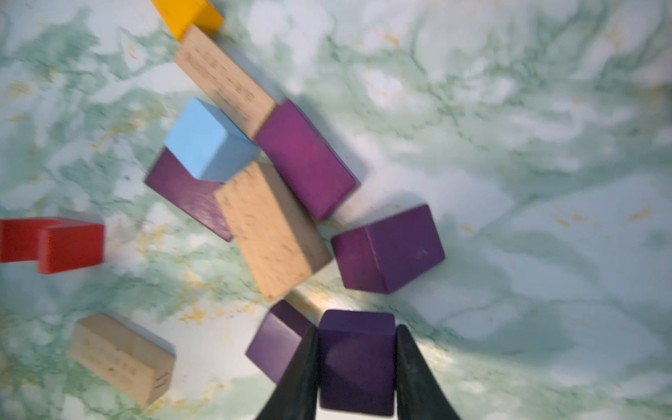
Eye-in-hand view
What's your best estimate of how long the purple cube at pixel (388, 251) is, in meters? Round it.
Around 0.05 m, longest side.

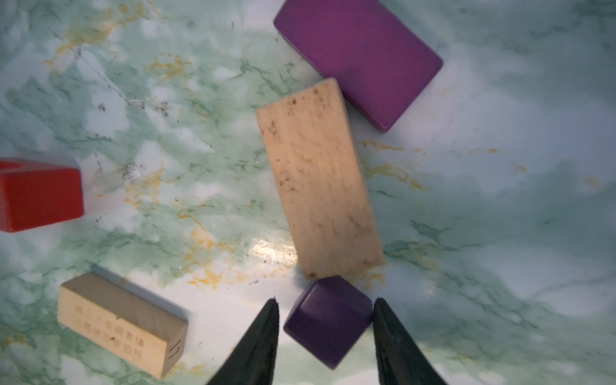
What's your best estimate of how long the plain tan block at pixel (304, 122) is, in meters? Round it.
Around 0.07 m, longest side.

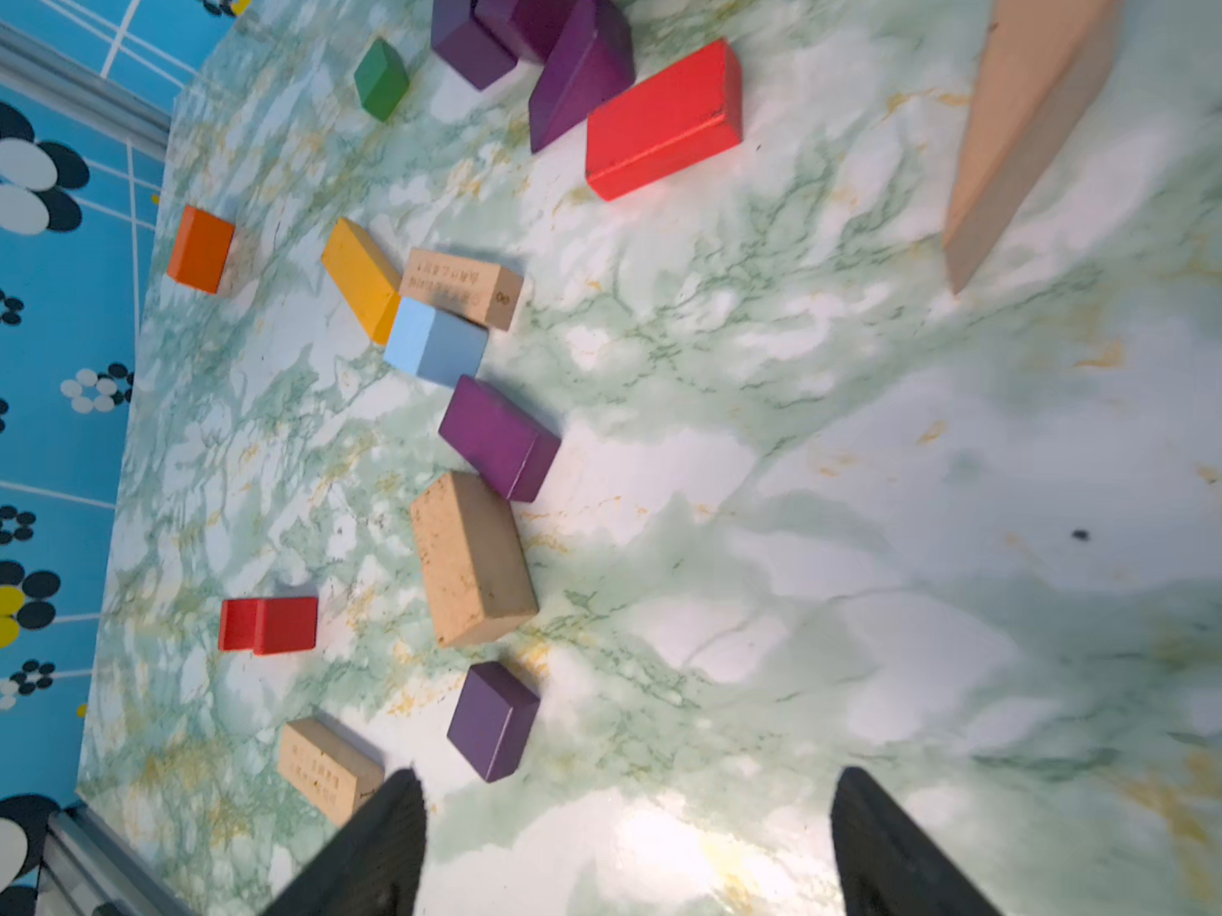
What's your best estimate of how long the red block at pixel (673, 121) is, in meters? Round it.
Around 0.06 m, longest side.

